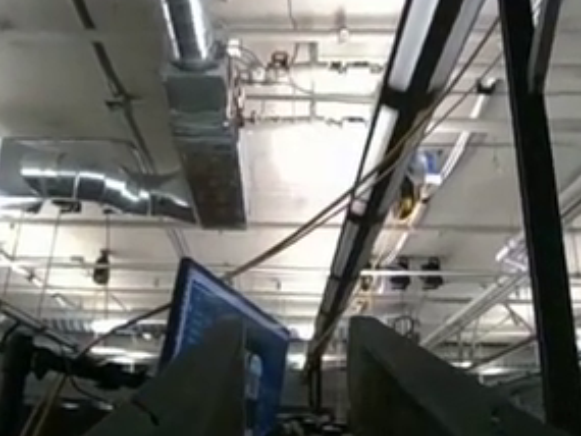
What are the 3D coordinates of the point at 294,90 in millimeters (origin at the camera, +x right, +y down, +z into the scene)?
(14, -686, 3588)

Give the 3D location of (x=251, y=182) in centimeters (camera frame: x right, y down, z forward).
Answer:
(-26.9, -23.8, 443.2)

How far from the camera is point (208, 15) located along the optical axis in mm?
2831

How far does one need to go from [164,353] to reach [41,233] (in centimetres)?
462.1

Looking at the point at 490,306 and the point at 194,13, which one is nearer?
the point at 194,13

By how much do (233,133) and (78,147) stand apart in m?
1.258

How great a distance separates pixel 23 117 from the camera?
3.948 metres

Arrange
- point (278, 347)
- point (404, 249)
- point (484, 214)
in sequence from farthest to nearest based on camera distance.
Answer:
point (404, 249) → point (484, 214) → point (278, 347)

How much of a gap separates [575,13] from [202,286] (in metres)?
2.642

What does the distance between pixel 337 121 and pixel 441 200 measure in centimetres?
124.1

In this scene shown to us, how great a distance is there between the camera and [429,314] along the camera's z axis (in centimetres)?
595.4

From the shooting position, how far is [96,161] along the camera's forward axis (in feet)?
13.785

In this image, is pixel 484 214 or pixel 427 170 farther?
pixel 484 214

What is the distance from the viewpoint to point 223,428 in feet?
0.244

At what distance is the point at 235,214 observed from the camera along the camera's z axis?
14.327 ft

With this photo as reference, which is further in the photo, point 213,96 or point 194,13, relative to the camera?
point 213,96

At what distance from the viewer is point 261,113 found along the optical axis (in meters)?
3.763

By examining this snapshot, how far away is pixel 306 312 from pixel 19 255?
97.91 inches

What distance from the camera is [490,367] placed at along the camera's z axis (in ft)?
19.642

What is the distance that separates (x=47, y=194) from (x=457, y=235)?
2.961 meters

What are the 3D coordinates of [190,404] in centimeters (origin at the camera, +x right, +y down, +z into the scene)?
(-1.1, 2.1, 7.2)

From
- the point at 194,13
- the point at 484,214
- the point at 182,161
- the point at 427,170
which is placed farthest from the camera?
the point at 484,214

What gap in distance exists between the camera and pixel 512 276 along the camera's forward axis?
5456 mm
